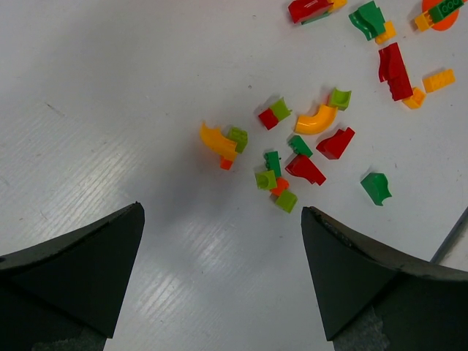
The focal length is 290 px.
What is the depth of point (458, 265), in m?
0.325
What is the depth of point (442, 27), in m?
0.310
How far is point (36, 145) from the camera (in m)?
0.217
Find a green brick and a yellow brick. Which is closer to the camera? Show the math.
Green brick: at (236, 134), depth: about 24.0 cm
Yellow brick: at (436, 82), depth: about 30.3 cm
Comparison: 24.0 < 30.3
Closer to the camera: green brick
